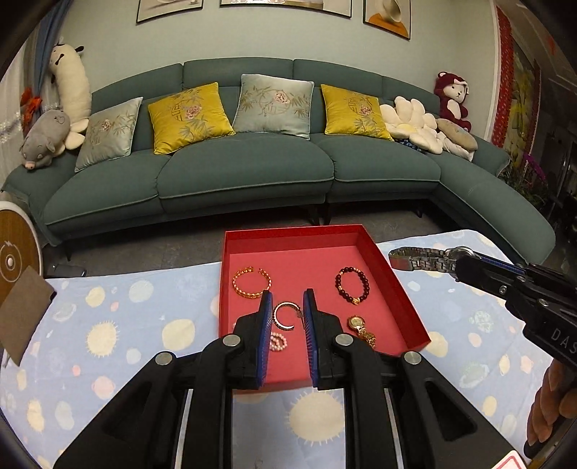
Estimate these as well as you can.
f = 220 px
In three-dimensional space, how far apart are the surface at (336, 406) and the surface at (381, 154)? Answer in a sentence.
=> I'd say 1042mm.
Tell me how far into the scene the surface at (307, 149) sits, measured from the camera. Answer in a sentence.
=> It's about 911mm away.
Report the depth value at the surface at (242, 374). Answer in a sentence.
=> It's about 67mm away.
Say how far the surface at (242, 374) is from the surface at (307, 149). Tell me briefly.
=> Close to 962mm.
